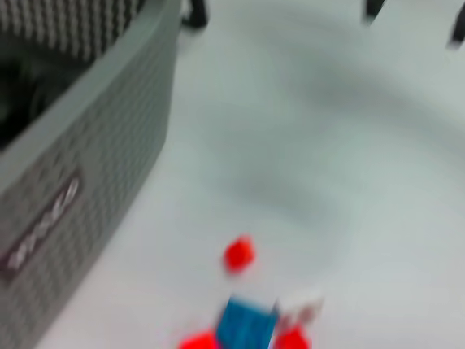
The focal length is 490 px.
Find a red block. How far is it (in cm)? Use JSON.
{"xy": [238, 253], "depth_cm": 32.5}
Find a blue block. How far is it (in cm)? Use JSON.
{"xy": [246, 325], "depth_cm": 29.7}
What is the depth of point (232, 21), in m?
0.527
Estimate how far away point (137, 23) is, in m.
0.230
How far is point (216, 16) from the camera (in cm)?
52.8
